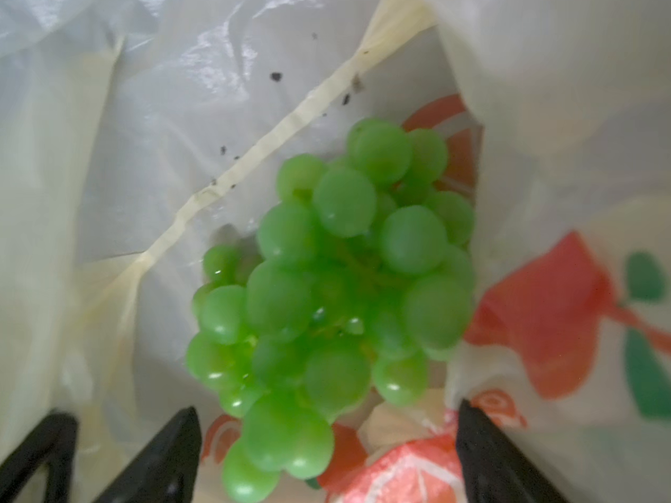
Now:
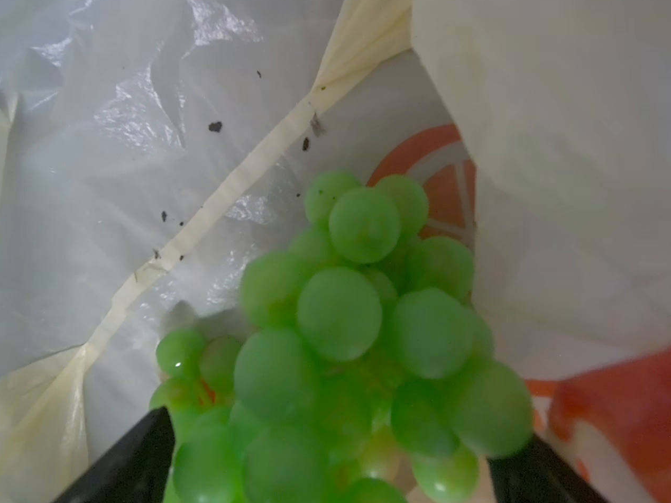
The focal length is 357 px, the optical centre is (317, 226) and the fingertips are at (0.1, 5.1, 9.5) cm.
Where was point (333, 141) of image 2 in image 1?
[369, 98]
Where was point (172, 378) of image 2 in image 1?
[211, 282]
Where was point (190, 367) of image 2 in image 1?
[226, 274]
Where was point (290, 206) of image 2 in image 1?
[327, 149]
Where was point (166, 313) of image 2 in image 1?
[215, 231]
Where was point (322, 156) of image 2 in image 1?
[359, 110]
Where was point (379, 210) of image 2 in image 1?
[395, 141]
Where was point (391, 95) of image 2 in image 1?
[420, 63]
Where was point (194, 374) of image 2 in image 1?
[229, 280]
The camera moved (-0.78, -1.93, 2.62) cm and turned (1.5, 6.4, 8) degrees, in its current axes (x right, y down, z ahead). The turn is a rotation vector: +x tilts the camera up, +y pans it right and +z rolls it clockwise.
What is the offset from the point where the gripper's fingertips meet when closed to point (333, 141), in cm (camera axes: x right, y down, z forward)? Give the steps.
Same point in image 1: (369, 98)
Lens distortion: small, but non-square pixels can throw off triangulation
Depth by eye: about 12.7 cm
Right of the camera: about 0.6 cm
Down from the camera: about -2.8 cm
From the fingertips = (right, down, depth) - fingertips = (0.6, -2.8, 12.7) - (0.1, 5.1, 9.5) = (0.5, -7.9, 3.2) cm
Between the fingers? no
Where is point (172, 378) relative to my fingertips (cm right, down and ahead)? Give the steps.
Same point in image 1: (211, 282)
Lens distortion: small
With the camera's turn undone = (211, 282) rotated by (-1.5, -6.4, -8) degrees = (175, 312)
Shift in y = 312 - 378 = -66 px
Pixels from centre = 312 - 226 = 86 px
Depth = (focal length * move down - pixels from centre * move ahead) / shift = (357 * (-1.93) - 86 * 2.62) / (-66) = (-689.01 - 225.32) / (-66) = -914.33 / (-66) = 13.9 cm
Right of the camera: about -5.6 cm
Down from the camera: about 5.5 cm
From the fingertips = (right, down, depth) - fingertips = (-5.6, 5.5, 13.9) - (0.1, 5.1, 9.5) = (-5.7, 0.4, 4.4) cm
Between the fingers? no
